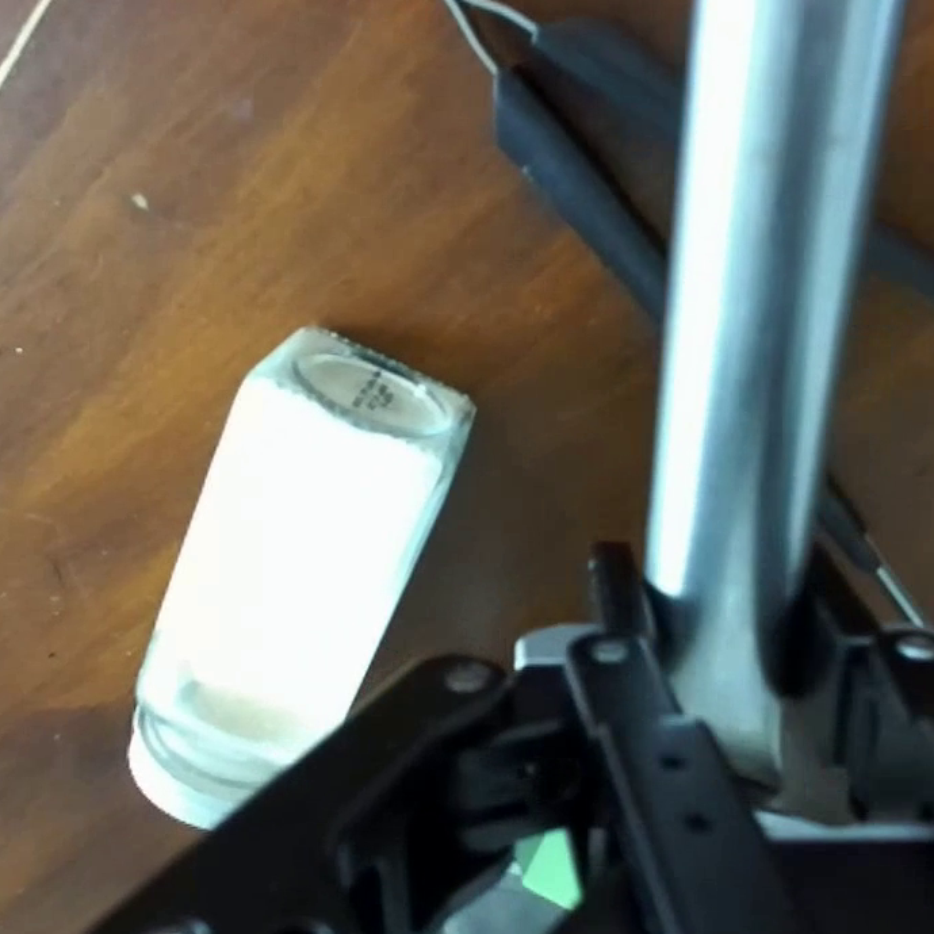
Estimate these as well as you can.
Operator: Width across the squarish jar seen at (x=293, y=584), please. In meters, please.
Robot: 0.043 m
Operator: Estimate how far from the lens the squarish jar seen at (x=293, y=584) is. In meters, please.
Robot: 0.193 m
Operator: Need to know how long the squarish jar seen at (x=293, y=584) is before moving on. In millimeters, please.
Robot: 111 mm
